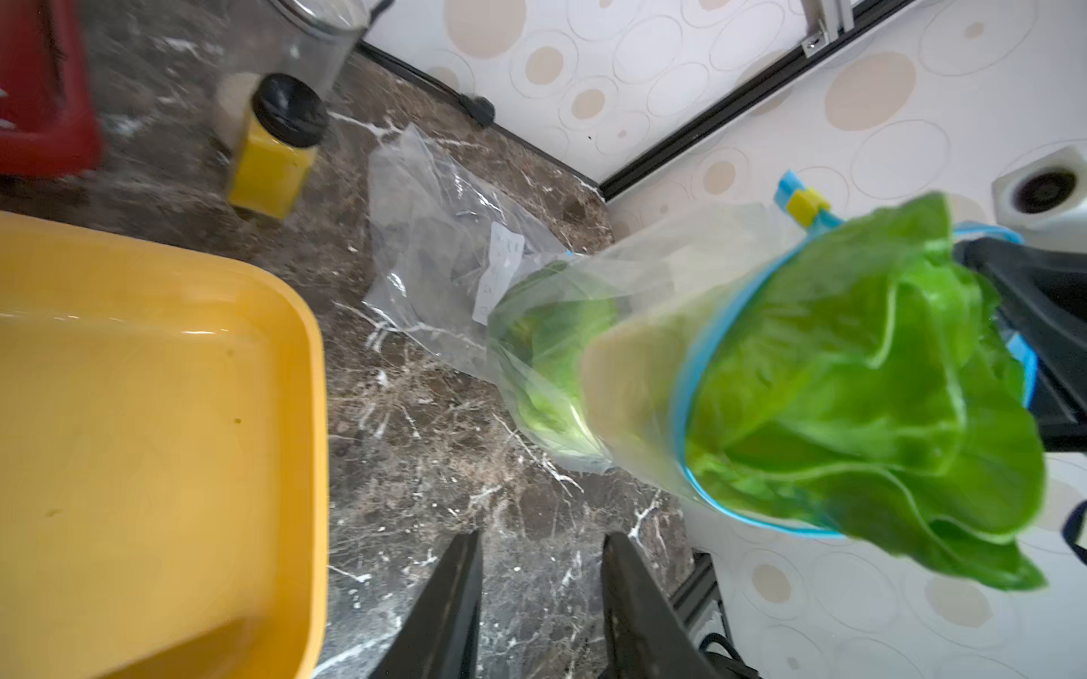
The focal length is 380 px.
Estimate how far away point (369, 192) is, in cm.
39.7
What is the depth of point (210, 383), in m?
0.26
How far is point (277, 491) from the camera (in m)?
0.26
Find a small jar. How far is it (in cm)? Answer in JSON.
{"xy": [289, 116], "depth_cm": 24.9}
